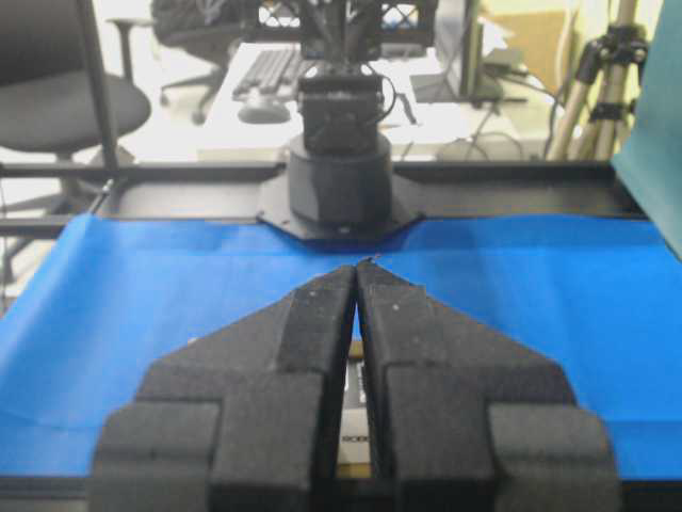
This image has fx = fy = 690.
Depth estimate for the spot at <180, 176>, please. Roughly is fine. 752 millimetres
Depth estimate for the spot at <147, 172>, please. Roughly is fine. 752 millimetres
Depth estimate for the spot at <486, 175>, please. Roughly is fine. 737 millimetres
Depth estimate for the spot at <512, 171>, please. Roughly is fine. 740 millimetres
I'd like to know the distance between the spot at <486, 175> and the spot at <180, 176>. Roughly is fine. 329 millimetres
